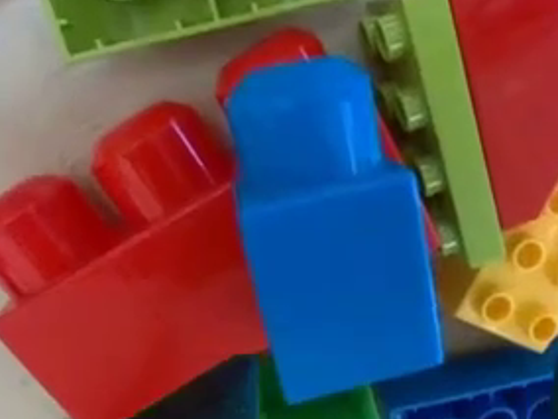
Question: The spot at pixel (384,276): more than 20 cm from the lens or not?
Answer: No.

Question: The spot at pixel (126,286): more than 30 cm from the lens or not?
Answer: No.

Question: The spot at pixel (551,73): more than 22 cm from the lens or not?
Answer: No.

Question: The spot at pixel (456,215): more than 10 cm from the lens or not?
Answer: Yes.

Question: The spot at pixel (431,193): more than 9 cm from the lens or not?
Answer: Yes.

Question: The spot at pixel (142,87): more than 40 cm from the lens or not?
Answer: No.

